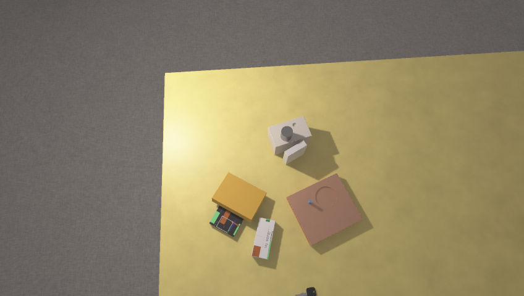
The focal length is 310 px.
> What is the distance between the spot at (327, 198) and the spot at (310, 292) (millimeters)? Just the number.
211
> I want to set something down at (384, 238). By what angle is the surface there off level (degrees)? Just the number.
0
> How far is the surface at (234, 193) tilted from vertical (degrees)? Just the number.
79
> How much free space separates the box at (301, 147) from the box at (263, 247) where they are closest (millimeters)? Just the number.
142
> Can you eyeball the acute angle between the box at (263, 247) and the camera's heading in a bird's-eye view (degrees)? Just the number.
11
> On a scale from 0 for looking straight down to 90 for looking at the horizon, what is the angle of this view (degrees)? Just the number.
18
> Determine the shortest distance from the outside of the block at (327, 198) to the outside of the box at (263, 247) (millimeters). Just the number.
49
